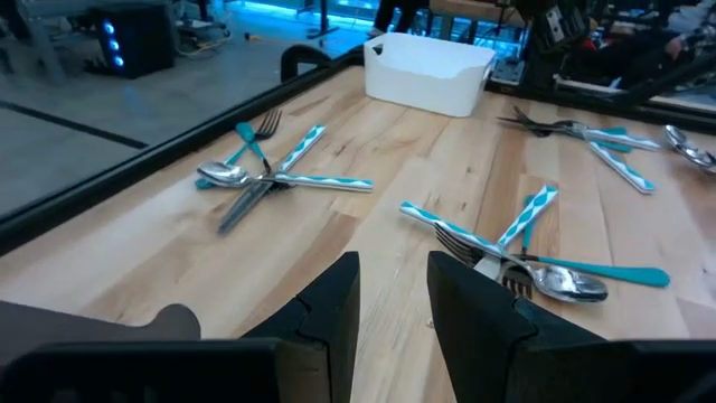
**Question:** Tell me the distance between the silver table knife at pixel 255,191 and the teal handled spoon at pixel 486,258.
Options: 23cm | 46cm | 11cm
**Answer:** 23cm

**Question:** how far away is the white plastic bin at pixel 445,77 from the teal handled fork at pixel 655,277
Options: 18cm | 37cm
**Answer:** 37cm

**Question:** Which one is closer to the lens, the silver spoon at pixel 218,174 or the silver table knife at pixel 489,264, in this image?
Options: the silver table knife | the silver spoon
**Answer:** the silver table knife

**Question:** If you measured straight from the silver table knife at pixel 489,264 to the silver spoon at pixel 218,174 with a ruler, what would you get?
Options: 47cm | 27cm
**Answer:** 27cm

